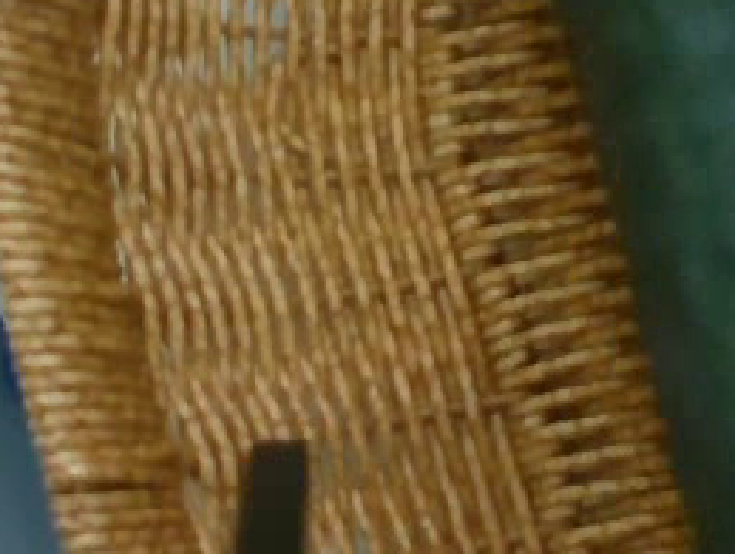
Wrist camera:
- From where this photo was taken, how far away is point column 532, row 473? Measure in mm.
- about 281 mm
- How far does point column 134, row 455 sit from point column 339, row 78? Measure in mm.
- about 77 mm
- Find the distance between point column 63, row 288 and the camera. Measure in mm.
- about 249 mm
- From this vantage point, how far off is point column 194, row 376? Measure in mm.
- about 267 mm
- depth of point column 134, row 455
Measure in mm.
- about 250 mm
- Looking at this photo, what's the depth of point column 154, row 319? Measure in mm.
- about 265 mm
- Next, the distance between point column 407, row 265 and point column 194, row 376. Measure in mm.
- about 42 mm
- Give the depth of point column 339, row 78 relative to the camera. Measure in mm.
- about 290 mm
